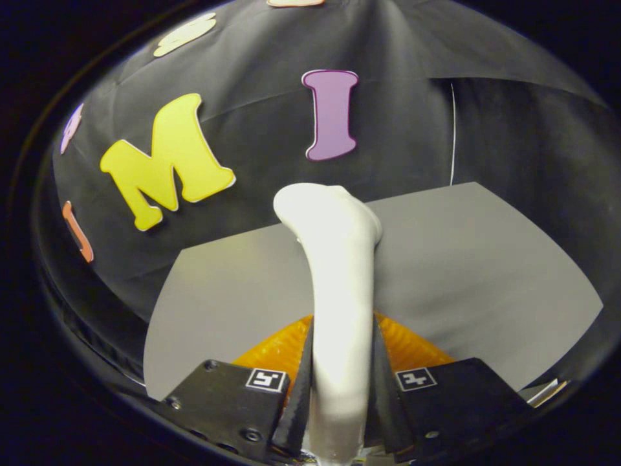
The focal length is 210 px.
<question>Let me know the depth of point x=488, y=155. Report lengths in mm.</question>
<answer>314 millimetres.</answer>
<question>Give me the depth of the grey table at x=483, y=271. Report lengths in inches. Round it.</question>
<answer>5 inches.</answer>
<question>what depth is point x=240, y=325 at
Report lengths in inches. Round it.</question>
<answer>6 inches.</answer>
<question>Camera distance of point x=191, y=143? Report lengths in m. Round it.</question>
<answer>0.39 metres.</answer>
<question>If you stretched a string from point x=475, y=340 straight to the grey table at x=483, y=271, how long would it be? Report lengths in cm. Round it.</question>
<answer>7 centimetres.</answer>
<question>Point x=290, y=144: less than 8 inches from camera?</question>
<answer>No.</answer>
